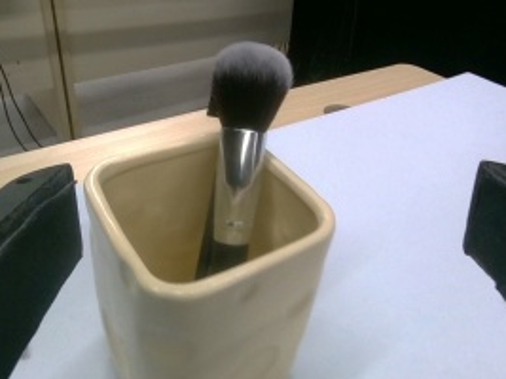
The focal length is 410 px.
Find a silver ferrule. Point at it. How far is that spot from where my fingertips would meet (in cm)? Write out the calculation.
Where the fingertips would meet: pixel (266, 178), depth ≈ 11.4 cm
Silver ferrule: pixel (241, 156), depth ≈ 17.4 cm
Forward = object depth - fingertip depth = 17.4 - 11.4 = 6.0 cm
Right of the fingertips ≈ -0.6 cm
Down from the fingertips ≈ -0.5 cm
Straight-line distance = √(forward² + right² + down²) = √(6.0² + (-0.6)² + (-0.5)²) = 6.1 cm
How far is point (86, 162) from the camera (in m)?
0.39
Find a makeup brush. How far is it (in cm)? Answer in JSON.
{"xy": [253, 80], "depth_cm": 17.0}
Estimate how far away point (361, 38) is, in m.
1.46
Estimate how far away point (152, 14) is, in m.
1.48
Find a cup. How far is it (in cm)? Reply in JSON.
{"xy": [213, 326], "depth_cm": 13.4}
